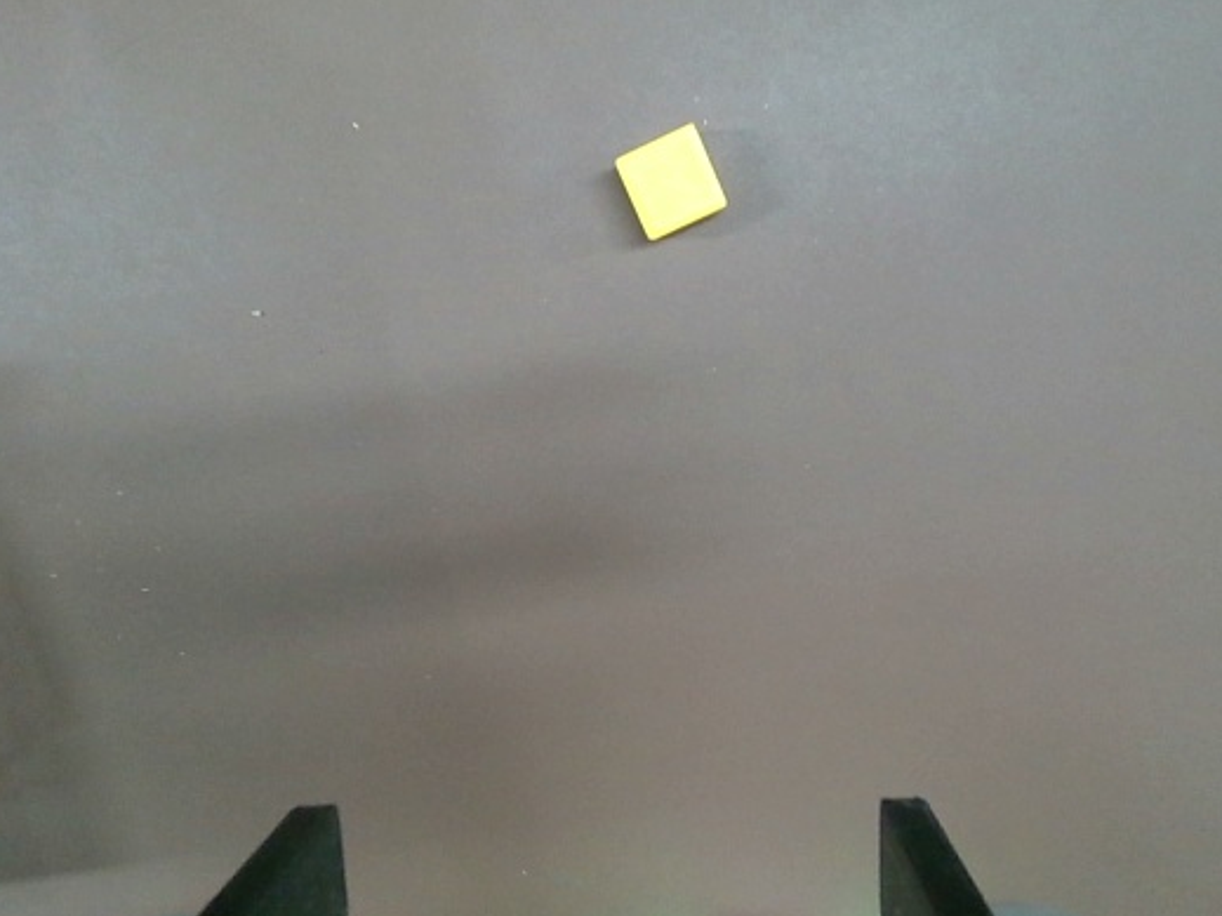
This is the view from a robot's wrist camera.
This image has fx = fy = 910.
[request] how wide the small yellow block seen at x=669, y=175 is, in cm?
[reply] 4.9 cm wide.
